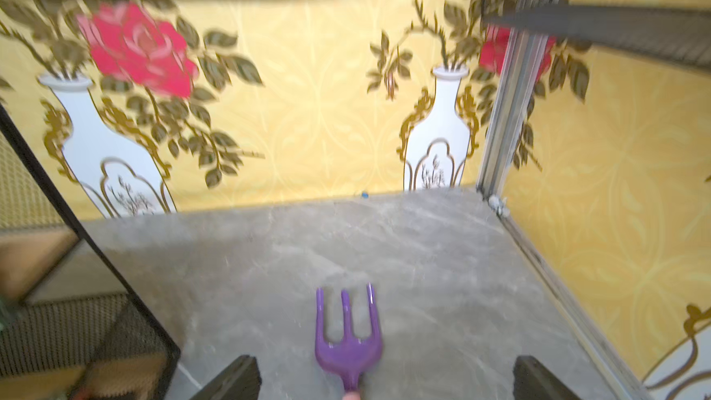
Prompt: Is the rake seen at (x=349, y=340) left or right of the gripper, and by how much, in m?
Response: left: 0.035

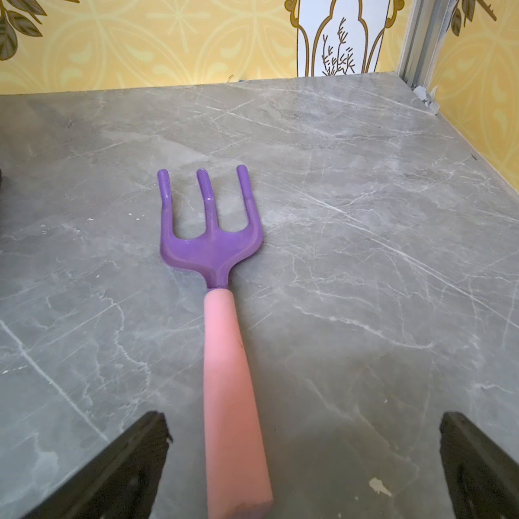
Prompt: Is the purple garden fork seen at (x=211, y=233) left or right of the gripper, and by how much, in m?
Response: left: 0.066

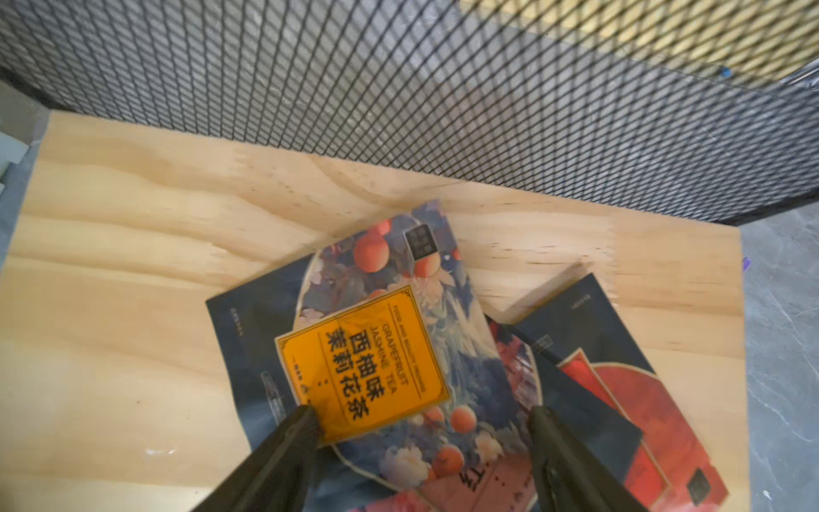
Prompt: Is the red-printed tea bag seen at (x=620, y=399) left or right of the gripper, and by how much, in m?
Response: right: 0.074

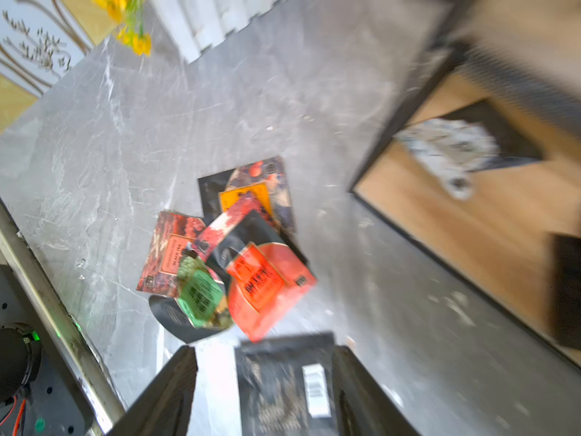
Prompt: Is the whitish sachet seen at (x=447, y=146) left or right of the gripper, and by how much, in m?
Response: right: 0.170

